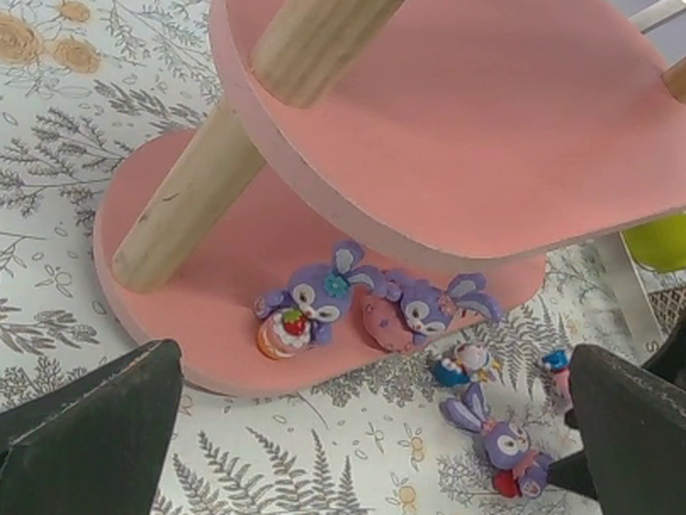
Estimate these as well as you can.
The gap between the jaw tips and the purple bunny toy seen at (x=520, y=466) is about 0.360m.
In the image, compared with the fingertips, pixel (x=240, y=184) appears higher.
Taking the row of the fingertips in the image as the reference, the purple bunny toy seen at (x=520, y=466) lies below it.
